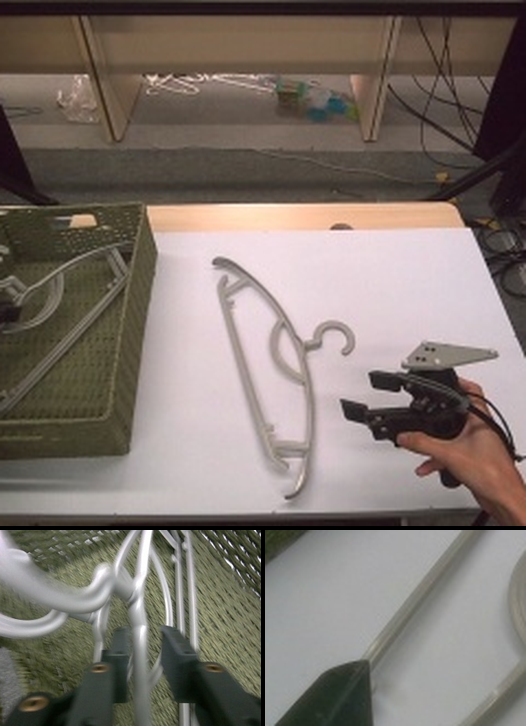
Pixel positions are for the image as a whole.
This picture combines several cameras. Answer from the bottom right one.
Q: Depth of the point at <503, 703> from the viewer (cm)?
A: 20.9 cm
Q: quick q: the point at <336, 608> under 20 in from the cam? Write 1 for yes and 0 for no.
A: 1
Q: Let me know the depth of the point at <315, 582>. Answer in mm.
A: 336 mm
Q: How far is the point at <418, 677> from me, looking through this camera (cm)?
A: 24.1 cm
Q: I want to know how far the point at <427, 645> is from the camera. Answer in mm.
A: 254 mm
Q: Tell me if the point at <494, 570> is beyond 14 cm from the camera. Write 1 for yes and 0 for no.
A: 1
